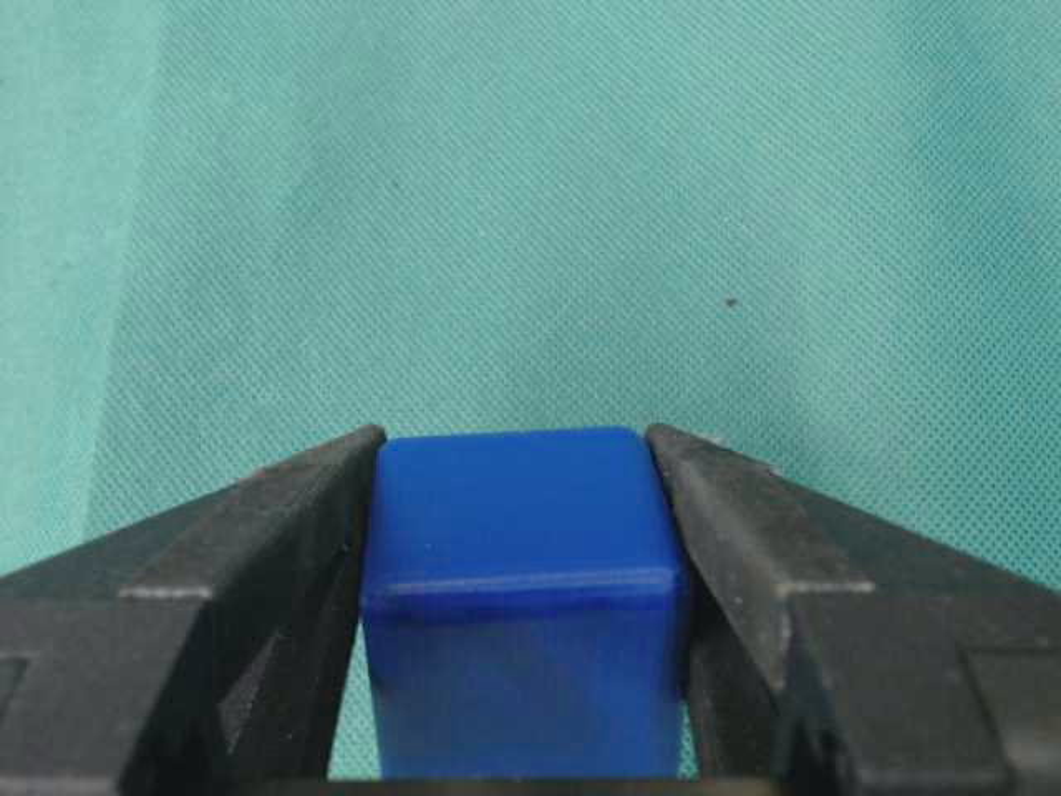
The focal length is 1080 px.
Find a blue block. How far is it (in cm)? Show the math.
Position in the image: (523, 549)
Edges: (362, 604), (686, 601)
Size in pixels = √((686 − 362)² + (604 − 601)²) = 324 px
True size ≈ 3.7 cm
Distance = focal length × true size / size in pixels = 1080 × 3.7 / 324 = 12.3 cm
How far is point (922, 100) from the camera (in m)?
0.21
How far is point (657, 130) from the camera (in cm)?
21.6
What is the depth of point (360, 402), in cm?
20.3
